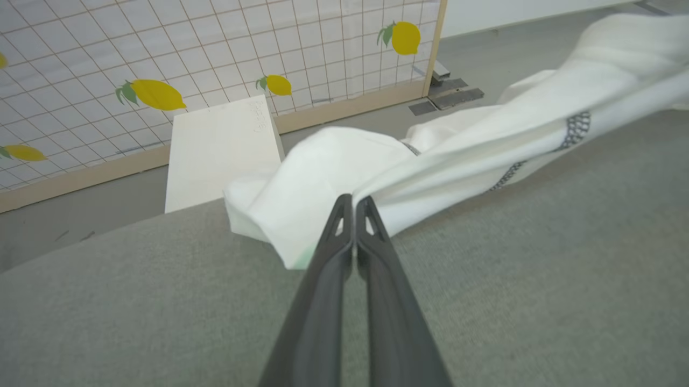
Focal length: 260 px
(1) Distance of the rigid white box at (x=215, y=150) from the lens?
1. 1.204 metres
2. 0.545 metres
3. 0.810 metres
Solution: 2
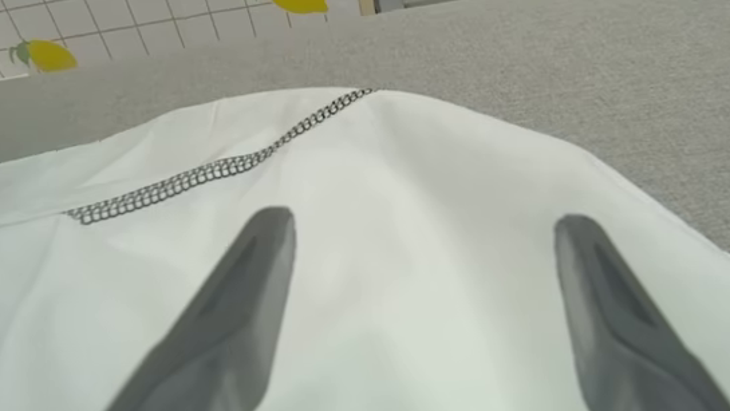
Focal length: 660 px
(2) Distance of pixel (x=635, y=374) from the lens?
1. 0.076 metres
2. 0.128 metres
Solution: 1
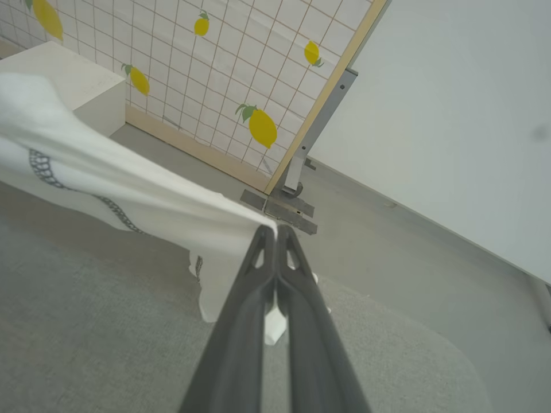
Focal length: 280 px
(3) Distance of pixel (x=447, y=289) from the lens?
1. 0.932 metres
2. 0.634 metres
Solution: 1
